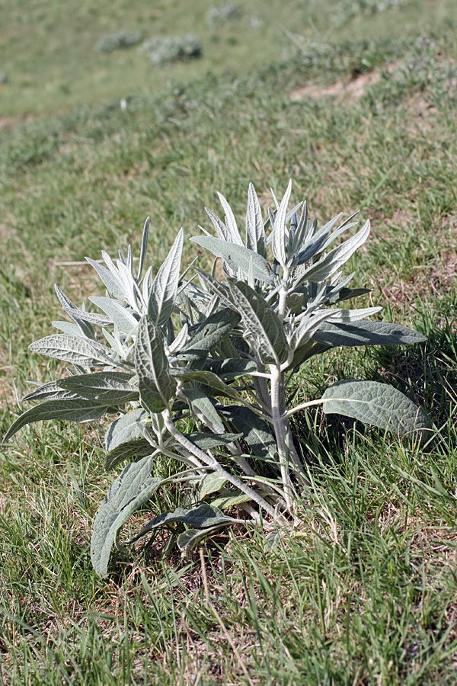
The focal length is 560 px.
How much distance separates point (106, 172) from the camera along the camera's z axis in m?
5.33

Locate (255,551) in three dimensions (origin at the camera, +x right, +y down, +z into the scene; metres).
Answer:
(0.08, 0.64, 1.71)

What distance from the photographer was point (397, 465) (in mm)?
1796

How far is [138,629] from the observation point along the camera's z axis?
64.7 inches

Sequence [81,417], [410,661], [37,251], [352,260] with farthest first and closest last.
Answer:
[37,251] → [352,260] → [81,417] → [410,661]

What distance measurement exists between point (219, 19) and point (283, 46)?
12.0 m

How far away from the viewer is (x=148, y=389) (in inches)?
56.2

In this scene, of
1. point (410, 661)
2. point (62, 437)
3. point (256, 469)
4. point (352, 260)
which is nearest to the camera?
point (410, 661)

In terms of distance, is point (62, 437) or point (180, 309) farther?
point (62, 437)

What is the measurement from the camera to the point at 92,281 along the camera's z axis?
3887 mm

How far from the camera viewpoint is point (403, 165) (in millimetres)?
3639

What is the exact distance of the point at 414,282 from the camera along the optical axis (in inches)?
113

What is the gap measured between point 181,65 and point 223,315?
1421 cm

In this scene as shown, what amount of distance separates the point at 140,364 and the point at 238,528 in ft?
2.64

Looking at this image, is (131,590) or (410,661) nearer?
(410,661)

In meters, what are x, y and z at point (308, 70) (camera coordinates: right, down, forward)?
(0.85, -2.90, 5.97)

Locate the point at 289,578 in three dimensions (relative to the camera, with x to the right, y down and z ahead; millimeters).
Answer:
(178, 693, 1646)

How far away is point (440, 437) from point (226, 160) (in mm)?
3255

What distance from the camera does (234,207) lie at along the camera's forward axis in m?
3.93

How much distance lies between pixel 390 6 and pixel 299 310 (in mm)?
12566

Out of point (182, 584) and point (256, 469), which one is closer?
point (182, 584)

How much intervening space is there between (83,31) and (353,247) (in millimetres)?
25571

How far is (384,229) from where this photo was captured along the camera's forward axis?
128 inches
